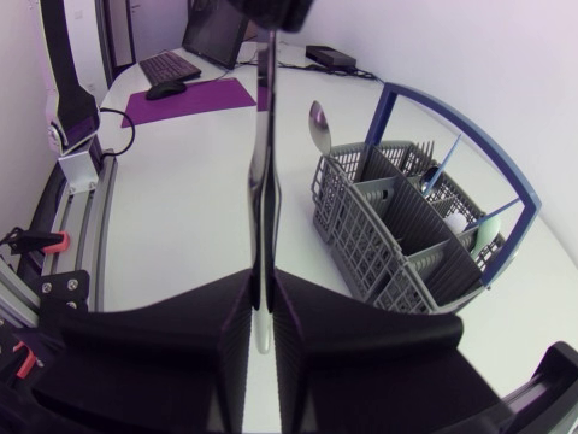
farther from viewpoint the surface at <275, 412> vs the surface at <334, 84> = The surface at <334, 84>.
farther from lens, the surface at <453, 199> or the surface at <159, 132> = The surface at <159, 132>.
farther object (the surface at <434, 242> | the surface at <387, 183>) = The surface at <387, 183>.
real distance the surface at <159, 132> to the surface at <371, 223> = 50 centimeters.
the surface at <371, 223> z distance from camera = 25 centimeters.
